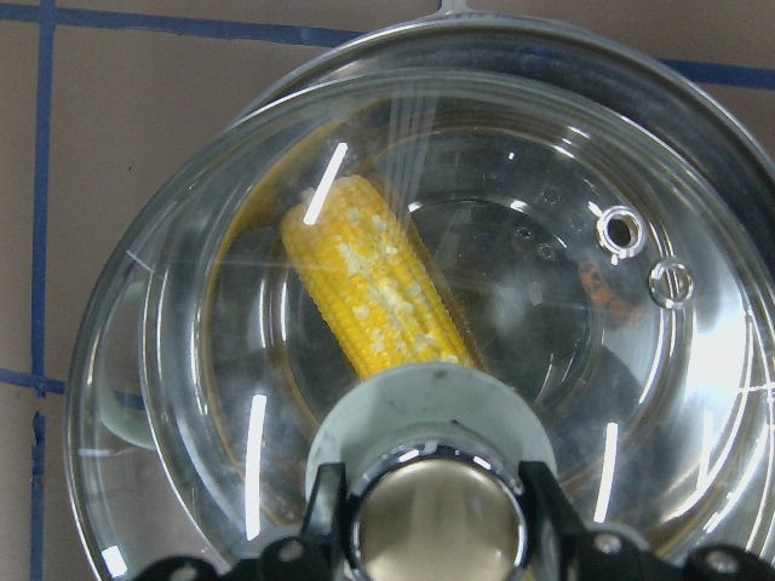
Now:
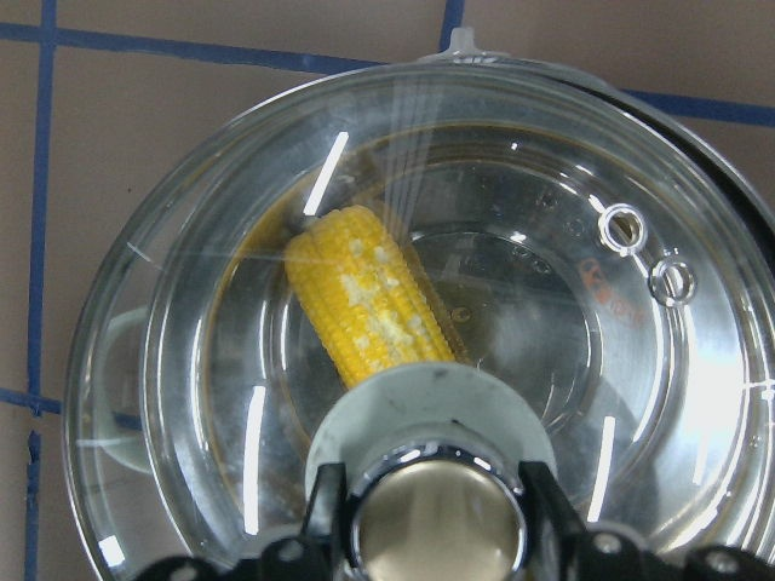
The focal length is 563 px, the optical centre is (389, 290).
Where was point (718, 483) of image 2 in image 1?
[724, 443]
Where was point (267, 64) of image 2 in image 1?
[265, 38]
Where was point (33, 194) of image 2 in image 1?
[34, 174]
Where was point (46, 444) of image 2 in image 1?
[51, 426]
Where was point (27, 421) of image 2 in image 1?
[31, 402]
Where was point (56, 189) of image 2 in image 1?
[57, 169]
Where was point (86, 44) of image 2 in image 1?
[85, 22]
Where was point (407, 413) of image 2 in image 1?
moved
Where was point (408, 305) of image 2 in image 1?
[408, 273]
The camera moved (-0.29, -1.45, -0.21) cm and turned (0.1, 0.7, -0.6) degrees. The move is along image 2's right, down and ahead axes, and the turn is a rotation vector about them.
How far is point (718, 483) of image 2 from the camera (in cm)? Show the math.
Match in image 1: (724, 443)
Lens distortion: small
Corrected for the turn = (724, 443) rotated by (-0.1, -0.7, 0.6) degrees = (713, 446)
Disparity in y = 446 - 483 = -37 px
Pixels from centre = 446 - 290 = 156 px
Depth = (focal length * move down - pixels from centre * move ahead) / disparity = (563 * (-1.45) - 156 * (-0.21)) / (-37) = (-816.35 - (-32.76)) / (-37) = -783.59 / (-37) = 21.2 cm
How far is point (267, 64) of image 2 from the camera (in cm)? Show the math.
Match in image 1: (265, 38)
Lens distortion: small
Corrected for the turn = (265, 38) rotated by (-0.1, -0.7, 0.6) degrees = (261, 37)
Disparity in y = 37 - 64 = -27 px
Pixels from centre = 37 - 290 = -253 px
Depth = (focal length * move down - pixels from centre * move ahead) / disparity = (563 * (-1.45) - (-253) * (-0.21)) / (-27) = (-816.35 - 53.13) / (-27) = -869.48 / (-27) = 32.2 cm
